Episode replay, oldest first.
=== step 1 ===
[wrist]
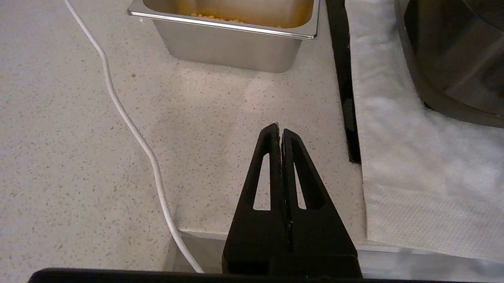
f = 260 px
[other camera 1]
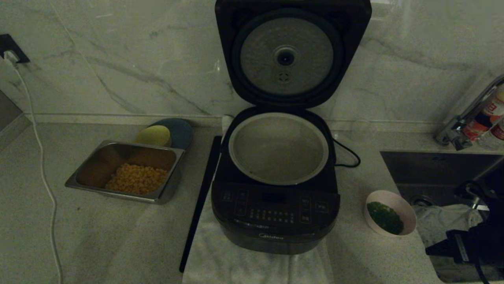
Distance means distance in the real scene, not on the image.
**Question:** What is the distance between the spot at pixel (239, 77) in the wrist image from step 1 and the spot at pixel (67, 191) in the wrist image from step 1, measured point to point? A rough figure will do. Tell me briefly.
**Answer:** Around 11 inches, point to point.

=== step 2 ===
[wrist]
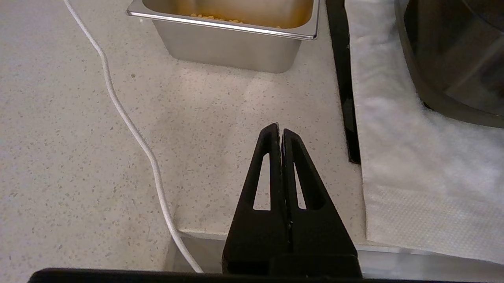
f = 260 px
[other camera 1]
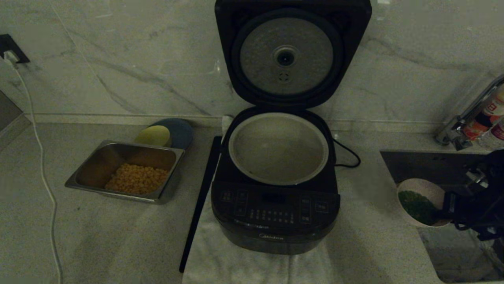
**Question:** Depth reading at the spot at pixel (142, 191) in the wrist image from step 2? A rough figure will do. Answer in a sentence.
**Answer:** I'd estimate 12 inches.

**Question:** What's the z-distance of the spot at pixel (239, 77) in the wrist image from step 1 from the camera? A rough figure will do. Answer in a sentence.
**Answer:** The spot at pixel (239, 77) in the wrist image from step 1 sits about 16 inches away.

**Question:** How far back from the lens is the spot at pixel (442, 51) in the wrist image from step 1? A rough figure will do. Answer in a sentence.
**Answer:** It's 12 inches away.

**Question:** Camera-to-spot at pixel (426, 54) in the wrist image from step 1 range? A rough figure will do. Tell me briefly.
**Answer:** Looks like 13 inches.

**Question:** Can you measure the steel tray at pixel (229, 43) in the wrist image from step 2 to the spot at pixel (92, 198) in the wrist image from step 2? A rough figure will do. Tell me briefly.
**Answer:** Around 10 inches, point to point.

